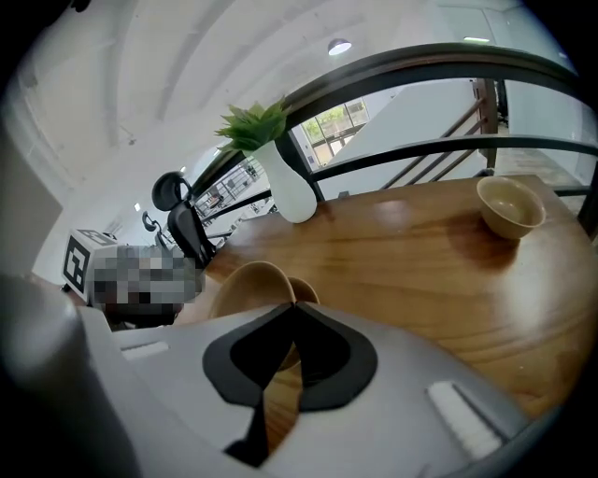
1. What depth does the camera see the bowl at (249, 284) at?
15.3 centimeters
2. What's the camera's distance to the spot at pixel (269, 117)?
22.5 centimeters
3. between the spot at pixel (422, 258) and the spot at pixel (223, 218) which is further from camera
the spot at pixel (223, 218)
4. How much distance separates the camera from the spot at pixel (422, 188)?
23.7 centimeters
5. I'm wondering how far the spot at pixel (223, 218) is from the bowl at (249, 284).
506.1 centimeters
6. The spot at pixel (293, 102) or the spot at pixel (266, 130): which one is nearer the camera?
the spot at pixel (266, 130)
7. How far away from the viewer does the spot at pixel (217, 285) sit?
36.4 centimeters
